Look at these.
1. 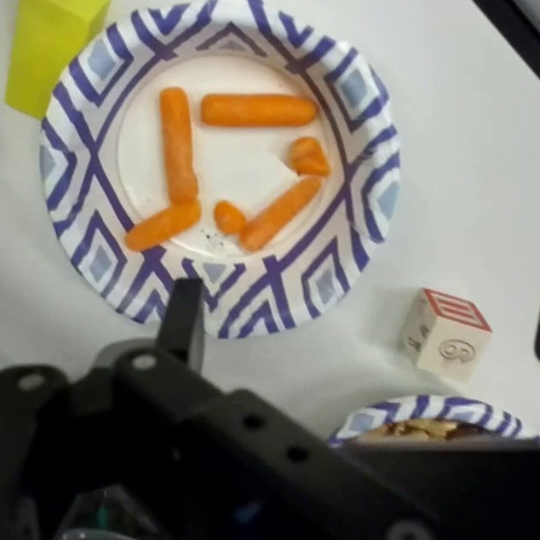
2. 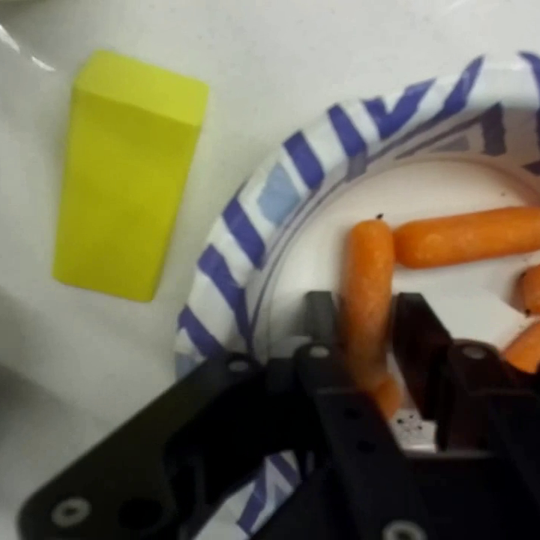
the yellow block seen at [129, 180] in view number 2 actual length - 6.3 centimeters
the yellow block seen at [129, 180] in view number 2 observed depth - 13.9 centimeters
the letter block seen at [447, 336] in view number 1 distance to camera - 29.8 centimeters
